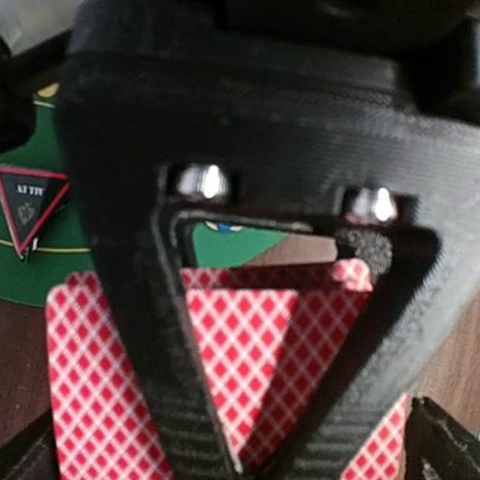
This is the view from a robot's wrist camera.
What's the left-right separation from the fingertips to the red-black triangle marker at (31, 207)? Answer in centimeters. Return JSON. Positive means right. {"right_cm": -13.4}
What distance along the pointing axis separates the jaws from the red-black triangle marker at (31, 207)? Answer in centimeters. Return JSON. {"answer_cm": 15.5}
